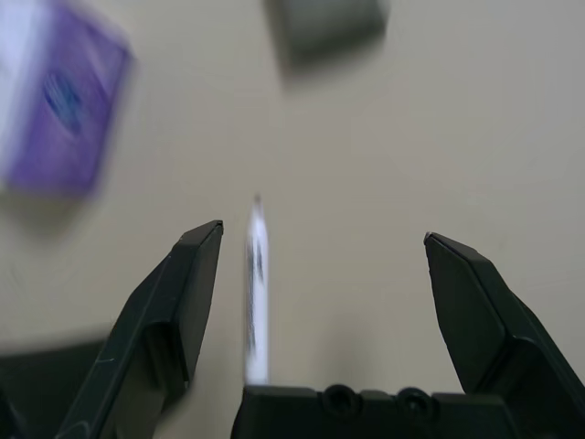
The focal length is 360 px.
### How far back from the lens is the surface at column 526, row 180 in cm? Round it. Just the number.
20

### How far back from the lens is the surface at column 348, row 340 in cm? Round it. Just the number.
22

### How far back from the lens is the marker at column 254, row 293 in cm? Round it. Just the number.
23

